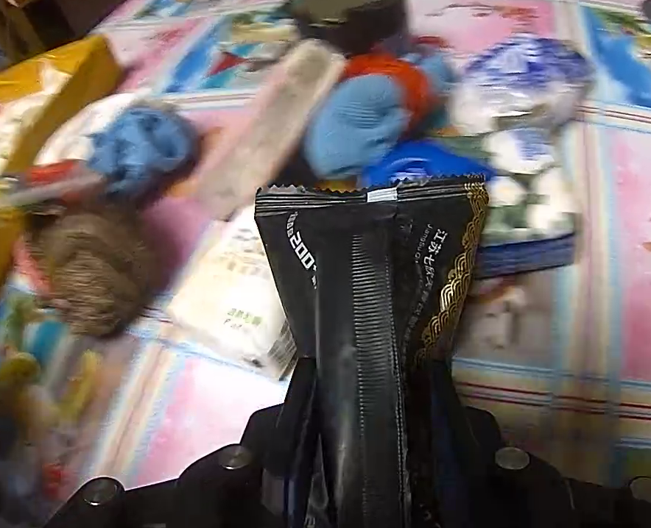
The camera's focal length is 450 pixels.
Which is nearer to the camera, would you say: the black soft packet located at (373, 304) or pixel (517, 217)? the black soft packet located at (373, 304)
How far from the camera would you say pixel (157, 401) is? 16.1 centimetres
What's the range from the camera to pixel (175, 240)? 20.8 centimetres
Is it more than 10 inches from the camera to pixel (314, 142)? no
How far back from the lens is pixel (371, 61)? 18.2 centimetres
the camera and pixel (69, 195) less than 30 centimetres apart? yes
